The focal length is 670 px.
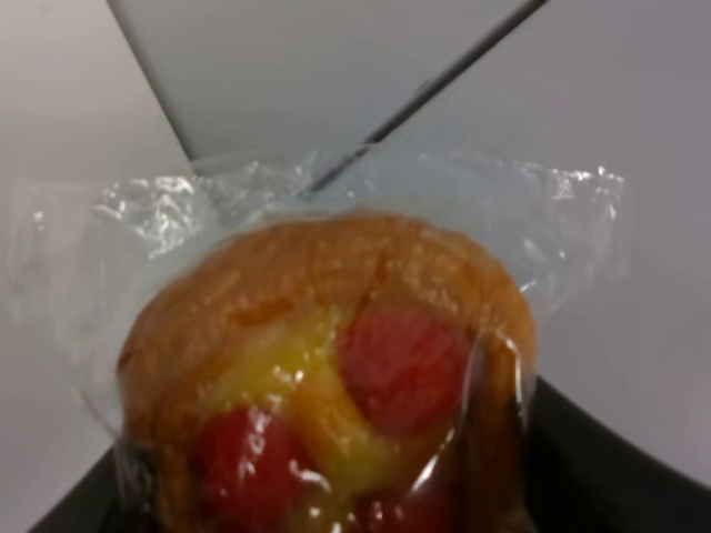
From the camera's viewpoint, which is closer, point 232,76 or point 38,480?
point 38,480

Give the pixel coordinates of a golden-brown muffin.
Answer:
[334, 379]

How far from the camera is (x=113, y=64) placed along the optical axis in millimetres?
275

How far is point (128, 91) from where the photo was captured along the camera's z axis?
0.276 metres

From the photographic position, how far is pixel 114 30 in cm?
28.1

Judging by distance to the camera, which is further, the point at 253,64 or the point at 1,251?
the point at 253,64

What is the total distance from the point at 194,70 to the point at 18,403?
0.165m

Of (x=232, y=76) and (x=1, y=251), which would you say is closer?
(x=1, y=251)

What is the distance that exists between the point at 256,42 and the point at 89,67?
0.260 feet

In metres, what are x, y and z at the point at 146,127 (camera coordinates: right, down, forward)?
(-0.086, -0.057, 0.276)

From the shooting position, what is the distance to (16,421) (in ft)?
0.689

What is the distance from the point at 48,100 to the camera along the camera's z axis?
250 millimetres

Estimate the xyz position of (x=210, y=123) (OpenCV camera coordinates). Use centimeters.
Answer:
(-6.7, -6.6, 31.0)

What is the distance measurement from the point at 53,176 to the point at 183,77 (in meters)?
0.085

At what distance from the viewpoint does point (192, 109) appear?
1.001ft

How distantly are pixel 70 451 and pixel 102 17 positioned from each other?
17.3 cm

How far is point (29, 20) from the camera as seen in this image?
0.832 feet

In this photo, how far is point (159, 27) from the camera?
299mm
